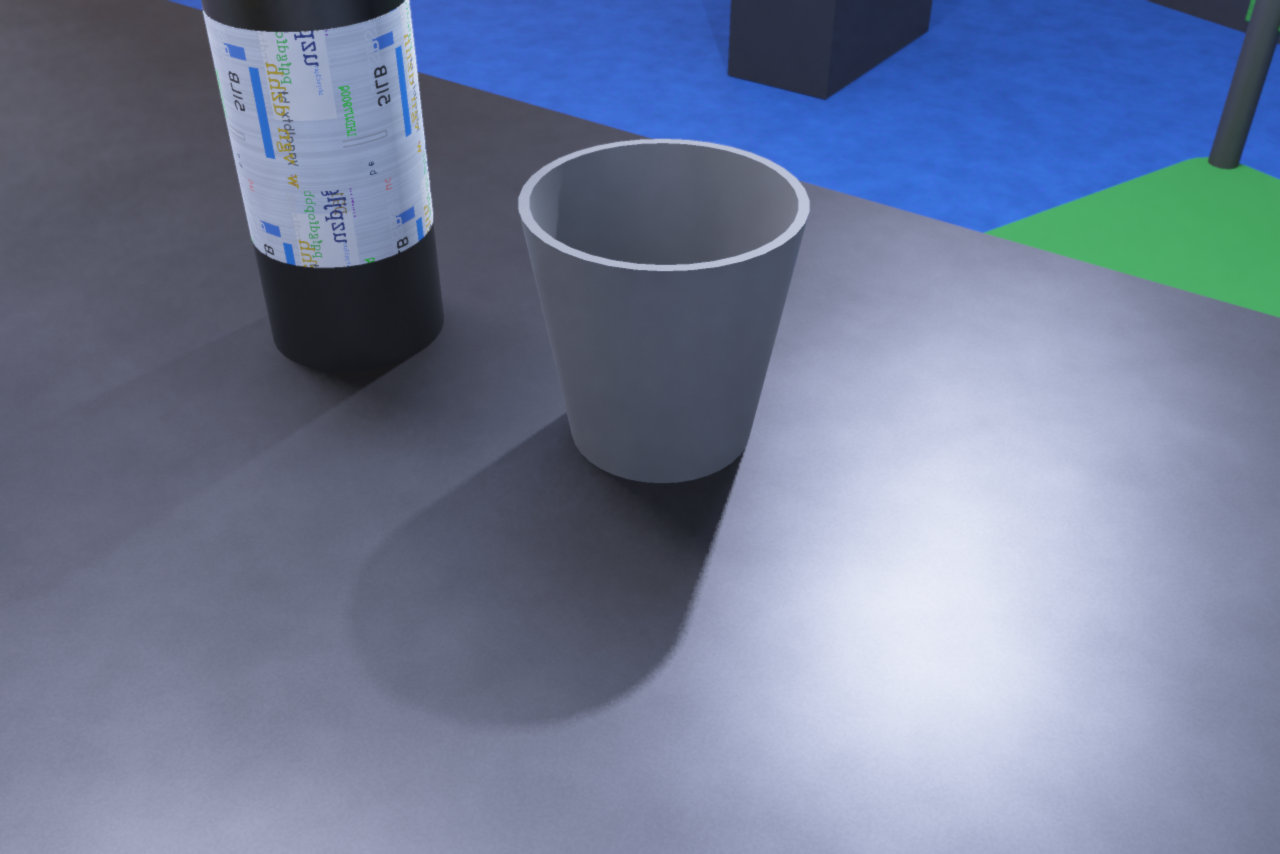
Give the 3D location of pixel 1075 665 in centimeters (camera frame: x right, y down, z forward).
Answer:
(10.9, 6.0, 30.7)

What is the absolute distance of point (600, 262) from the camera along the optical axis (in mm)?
311

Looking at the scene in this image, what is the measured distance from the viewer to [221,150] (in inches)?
21.81

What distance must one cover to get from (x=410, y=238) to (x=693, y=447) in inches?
4.72

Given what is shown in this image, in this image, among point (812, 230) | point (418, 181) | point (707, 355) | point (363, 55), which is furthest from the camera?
point (812, 230)

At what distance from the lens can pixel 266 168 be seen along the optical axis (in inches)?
14.59

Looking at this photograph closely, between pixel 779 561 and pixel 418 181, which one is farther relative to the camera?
pixel 418 181

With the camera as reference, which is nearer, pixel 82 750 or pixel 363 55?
pixel 82 750

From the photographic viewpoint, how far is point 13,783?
10.97 inches

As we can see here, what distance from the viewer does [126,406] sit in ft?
1.299

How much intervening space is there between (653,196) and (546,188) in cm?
3.9

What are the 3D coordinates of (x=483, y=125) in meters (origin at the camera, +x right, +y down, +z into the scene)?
(-0.074, -0.142, 0.577)

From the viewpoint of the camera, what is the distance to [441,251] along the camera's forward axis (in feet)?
1.570

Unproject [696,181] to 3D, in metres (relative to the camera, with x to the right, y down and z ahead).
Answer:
(0.017, -0.075, 0.373)

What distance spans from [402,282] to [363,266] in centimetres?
1.6

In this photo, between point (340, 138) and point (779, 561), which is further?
point (340, 138)

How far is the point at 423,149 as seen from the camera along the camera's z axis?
1.296 ft

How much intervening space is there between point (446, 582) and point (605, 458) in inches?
2.49

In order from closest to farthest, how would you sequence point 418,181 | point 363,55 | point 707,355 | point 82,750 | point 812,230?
point 82,750
point 707,355
point 363,55
point 418,181
point 812,230

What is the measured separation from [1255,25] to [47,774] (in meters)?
1.159

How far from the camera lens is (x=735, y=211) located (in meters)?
0.371

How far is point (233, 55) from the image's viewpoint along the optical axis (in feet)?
1.155

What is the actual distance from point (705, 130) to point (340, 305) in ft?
6.795
